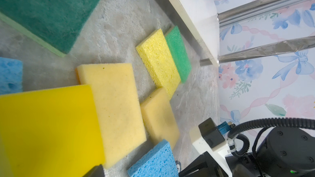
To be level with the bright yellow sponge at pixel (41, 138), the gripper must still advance 1.4 cm.
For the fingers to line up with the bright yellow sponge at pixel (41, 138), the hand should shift 9.2 cm to the left.
